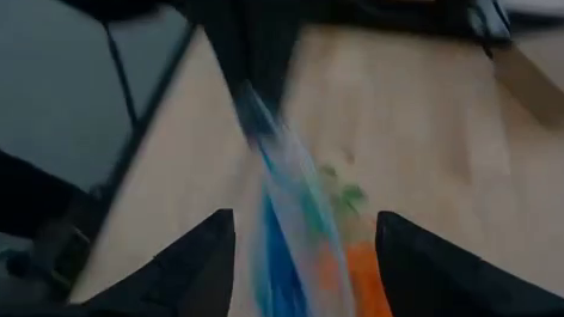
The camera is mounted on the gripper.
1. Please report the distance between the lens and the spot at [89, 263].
Approx. 366 mm.
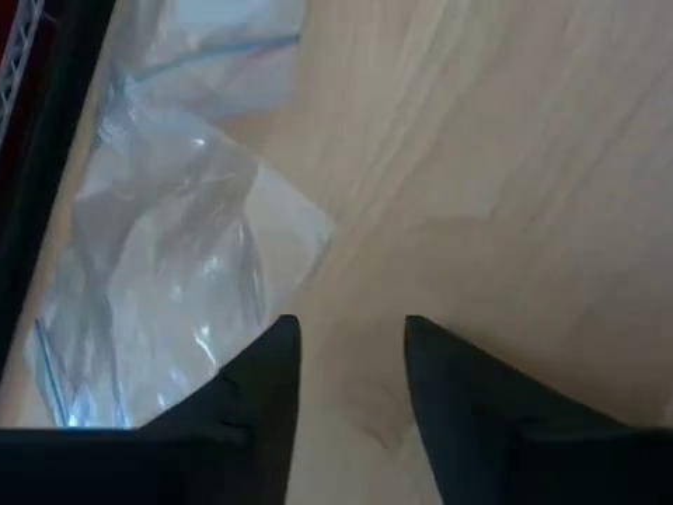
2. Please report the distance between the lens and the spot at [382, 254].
Approx. 119 mm.
